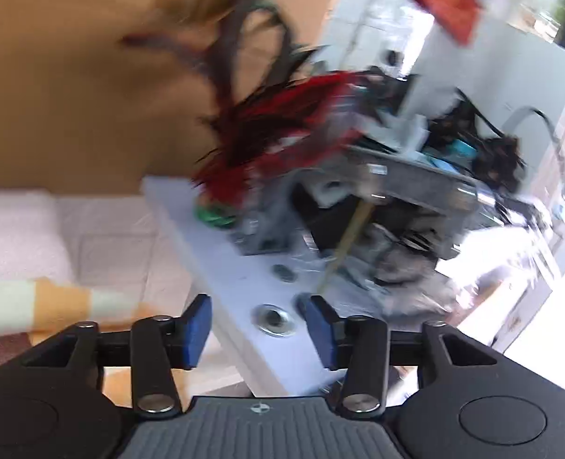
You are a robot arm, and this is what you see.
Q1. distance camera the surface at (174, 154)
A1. about 30.6 centimeters

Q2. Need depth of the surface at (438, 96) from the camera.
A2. about 53.6 centimeters

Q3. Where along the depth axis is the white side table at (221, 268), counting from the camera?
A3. about 24.6 centimeters

